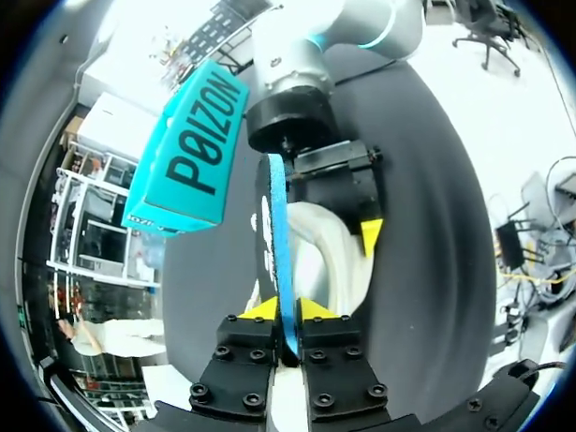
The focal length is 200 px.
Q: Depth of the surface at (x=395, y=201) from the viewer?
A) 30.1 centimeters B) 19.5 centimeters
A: B
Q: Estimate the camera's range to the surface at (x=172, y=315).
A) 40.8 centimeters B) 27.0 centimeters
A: A
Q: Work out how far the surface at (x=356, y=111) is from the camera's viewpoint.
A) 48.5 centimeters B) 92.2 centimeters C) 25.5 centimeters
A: C
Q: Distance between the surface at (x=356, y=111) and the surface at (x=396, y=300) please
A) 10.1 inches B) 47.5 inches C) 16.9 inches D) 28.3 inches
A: A
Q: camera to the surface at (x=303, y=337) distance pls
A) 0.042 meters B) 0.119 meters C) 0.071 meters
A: C
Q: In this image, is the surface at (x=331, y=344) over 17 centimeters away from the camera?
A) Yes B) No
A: B
